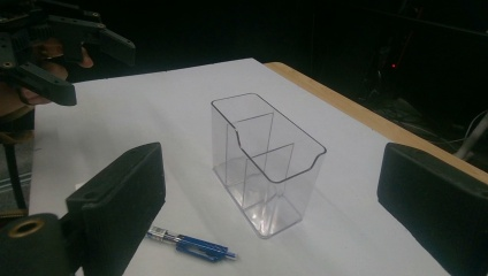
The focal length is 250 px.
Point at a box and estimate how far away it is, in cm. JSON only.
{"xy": [268, 156], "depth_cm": 25.4}
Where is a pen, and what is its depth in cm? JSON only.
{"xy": [212, 252], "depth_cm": 23.5}
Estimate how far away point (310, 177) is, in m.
0.23
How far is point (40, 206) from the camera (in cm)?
27.2
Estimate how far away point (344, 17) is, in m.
1.48
